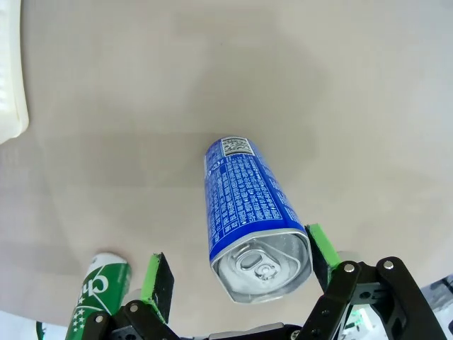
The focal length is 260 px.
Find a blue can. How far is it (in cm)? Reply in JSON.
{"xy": [248, 213], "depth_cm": 12.6}
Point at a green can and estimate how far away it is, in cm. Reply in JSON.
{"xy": [102, 298], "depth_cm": 20.7}
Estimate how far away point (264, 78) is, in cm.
19.9
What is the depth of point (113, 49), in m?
0.17
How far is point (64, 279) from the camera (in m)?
0.29
